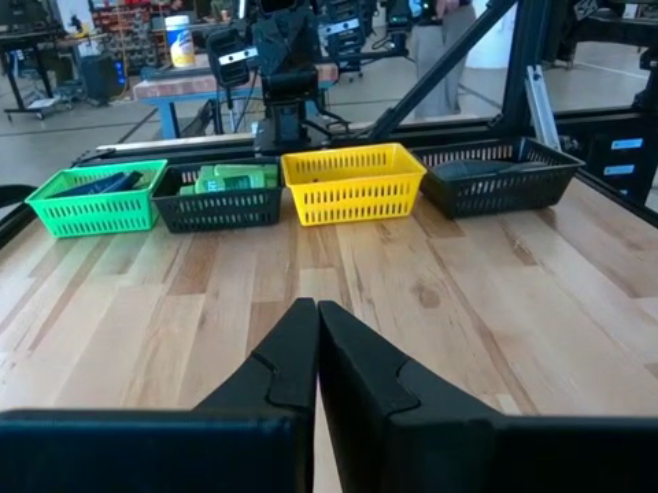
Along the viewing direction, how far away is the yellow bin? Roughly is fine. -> around 48 centimetres
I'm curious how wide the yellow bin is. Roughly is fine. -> around 14 centimetres
